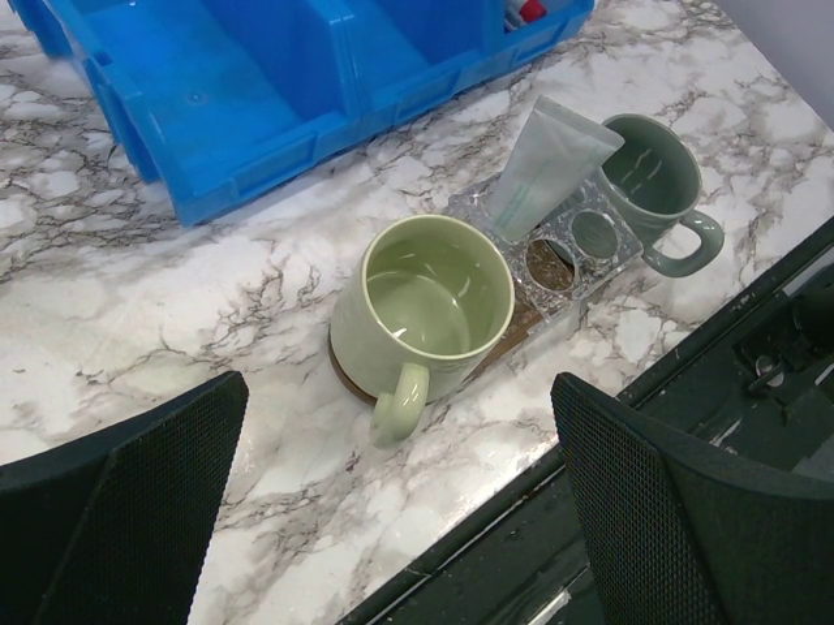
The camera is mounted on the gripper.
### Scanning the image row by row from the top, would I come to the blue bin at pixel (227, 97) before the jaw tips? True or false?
True.

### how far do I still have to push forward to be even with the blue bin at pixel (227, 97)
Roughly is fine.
Close to 34 cm.

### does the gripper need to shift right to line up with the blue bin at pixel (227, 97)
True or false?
false

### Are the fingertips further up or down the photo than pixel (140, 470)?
In the photo, the fingertips appear further up.

